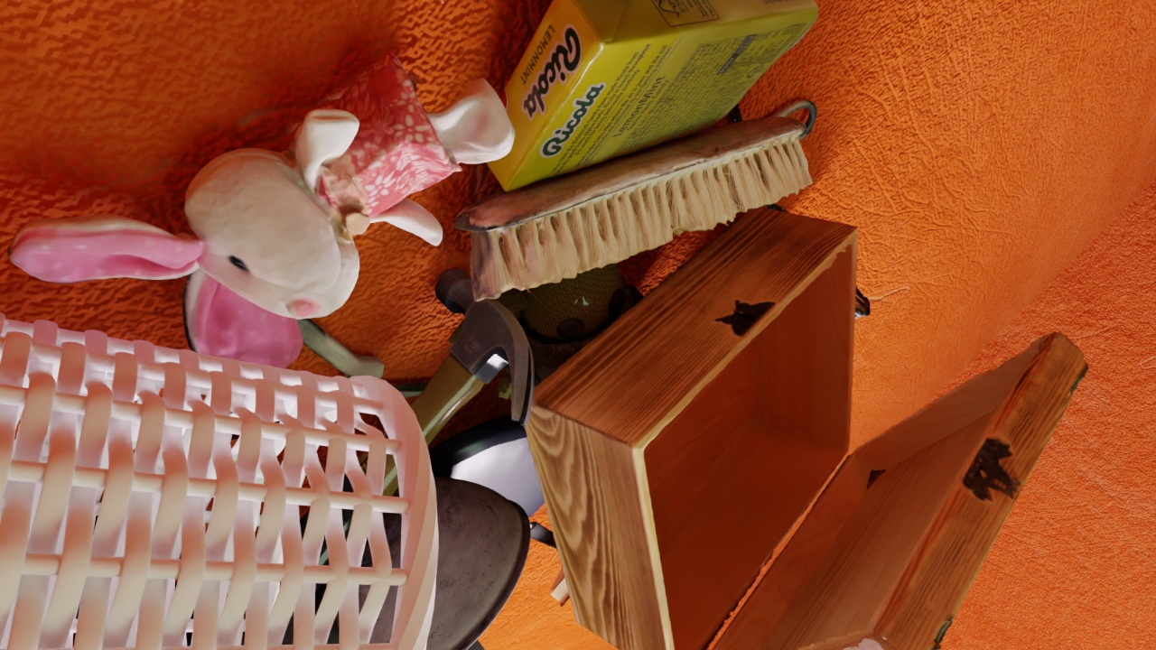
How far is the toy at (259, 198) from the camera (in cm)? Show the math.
Endpoints: (47, 281), (486, 80)
Real size: about 21.7 cm
Size in pixels = sqrt((486 - 47)^2 + (281 - 80)^2) = 483 px
Focal length: about 830 px
Depth = focal length * real size / size in pixels = 830 * 21.7 / 483 = 37.3 cm
